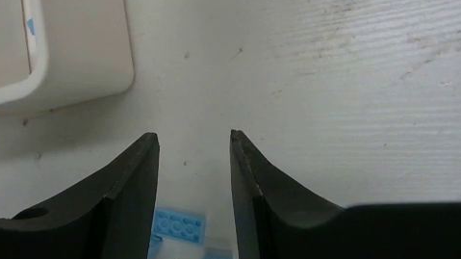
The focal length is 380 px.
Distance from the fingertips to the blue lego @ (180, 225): 9.1 cm.
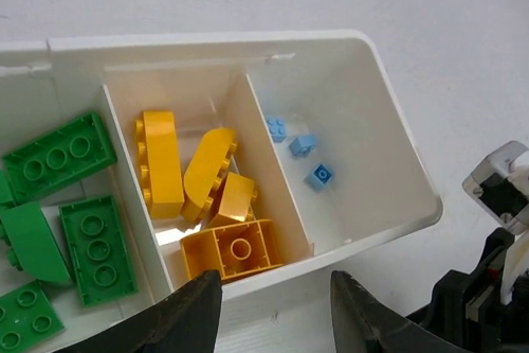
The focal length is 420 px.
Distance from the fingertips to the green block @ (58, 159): 17.8 cm.
